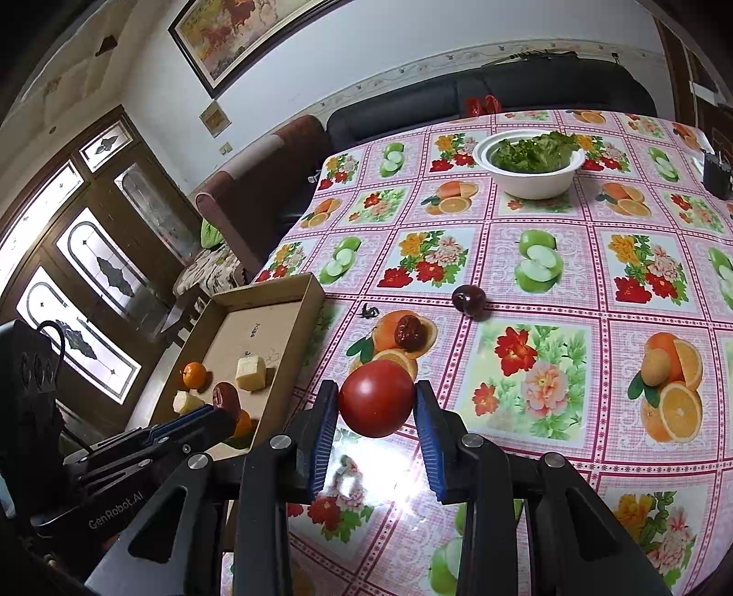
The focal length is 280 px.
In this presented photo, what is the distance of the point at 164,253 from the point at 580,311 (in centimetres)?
340.5

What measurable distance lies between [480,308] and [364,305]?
12.4cm

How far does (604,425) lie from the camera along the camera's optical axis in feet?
0.424

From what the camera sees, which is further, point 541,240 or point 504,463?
point 541,240

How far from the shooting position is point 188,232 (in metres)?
2.683

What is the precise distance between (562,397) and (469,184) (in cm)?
32.1

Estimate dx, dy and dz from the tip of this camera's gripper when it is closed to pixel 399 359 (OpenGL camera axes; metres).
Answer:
(0.020, -0.001, -0.109)

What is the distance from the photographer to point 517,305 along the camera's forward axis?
0.219 m

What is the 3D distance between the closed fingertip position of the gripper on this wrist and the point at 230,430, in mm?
95

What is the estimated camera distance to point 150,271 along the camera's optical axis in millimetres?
2292

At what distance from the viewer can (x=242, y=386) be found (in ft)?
0.868

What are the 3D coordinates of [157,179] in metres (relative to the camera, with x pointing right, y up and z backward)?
(-2.419, 1.522, -2.183)

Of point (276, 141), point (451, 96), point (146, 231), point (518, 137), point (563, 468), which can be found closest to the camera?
point (563, 468)

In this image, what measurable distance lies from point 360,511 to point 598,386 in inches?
7.45

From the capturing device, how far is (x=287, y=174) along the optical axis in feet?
4.595

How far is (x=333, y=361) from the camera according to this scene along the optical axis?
0.266m

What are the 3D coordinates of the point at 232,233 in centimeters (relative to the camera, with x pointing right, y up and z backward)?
(-70.8, 40.9, -123.9)

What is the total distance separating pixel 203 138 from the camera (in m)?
1.902

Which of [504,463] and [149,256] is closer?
[504,463]

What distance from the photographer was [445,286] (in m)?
0.268

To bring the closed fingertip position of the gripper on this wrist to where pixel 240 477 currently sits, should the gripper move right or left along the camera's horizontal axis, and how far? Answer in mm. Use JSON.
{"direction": "left", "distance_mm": 39}

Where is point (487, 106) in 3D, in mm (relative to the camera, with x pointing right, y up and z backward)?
(492, 908, -904)

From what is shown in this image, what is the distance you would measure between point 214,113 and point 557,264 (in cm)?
268.0

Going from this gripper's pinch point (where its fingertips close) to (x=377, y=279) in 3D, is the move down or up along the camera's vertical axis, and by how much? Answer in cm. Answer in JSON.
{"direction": "up", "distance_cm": 7.7}

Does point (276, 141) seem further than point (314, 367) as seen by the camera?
Yes

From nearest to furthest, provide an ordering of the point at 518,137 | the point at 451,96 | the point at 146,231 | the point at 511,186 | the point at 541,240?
the point at 541,240, the point at 511,186, the point at 518,137, the point at 451,96, the point at 146,231

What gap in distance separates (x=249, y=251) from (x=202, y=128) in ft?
5.736
